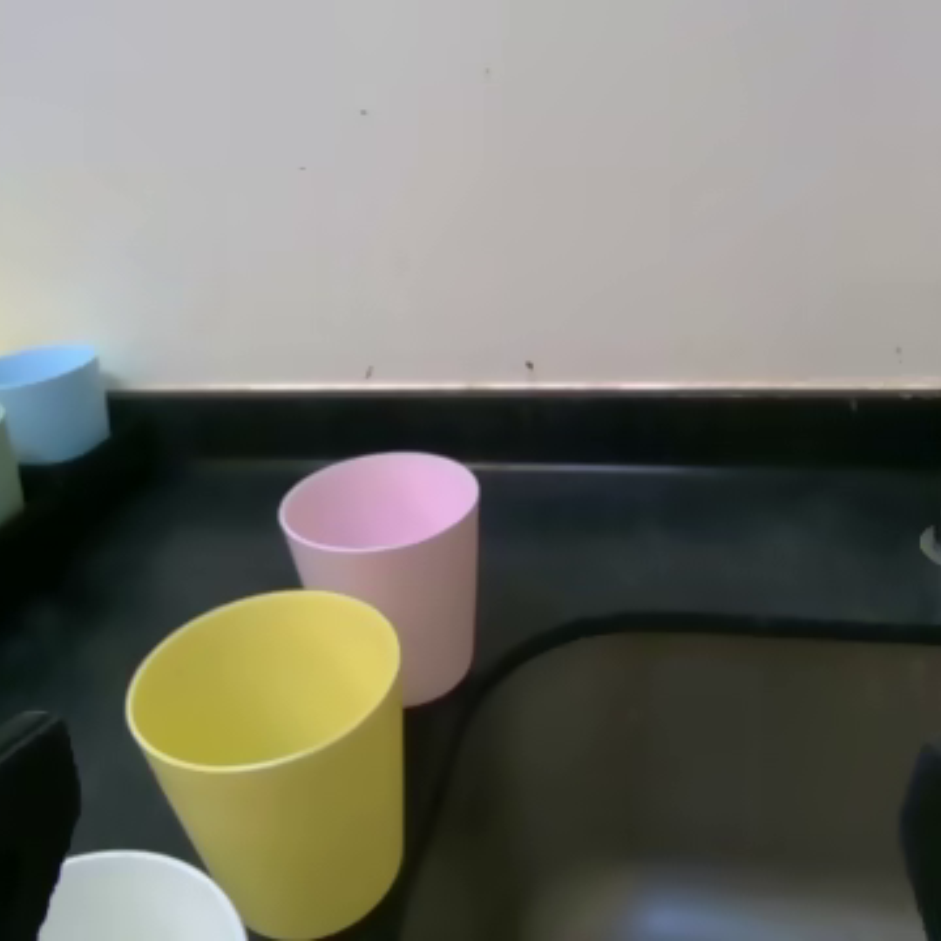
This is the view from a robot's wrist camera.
If a cloth is pulled across the picture starting from the right edge, which gets covered first: the pink cup near <382, 565> or the white cup near <145, 900>?
[A] the white cup
[B] the pink cup

B

To put the pink cup near <382, 565> on the opposite side of the white cup near <145, 900> in the camera's view, should it be moved right or left?
[A] right
[B] left

B

If a robot cleared objects in order of distance from the camera, nearest first, would the pink cup near <382, 565> be cleared before the white cup near <145, 900>?
[A] no
[B] yes

A

If a photographer sorted just the white cup near <145, 900> and the pink cup near <382, 565> into near and far layers, would the white cup near <145, 900> go in the background or the foreground?
[A] the background
[B] the foreground

B

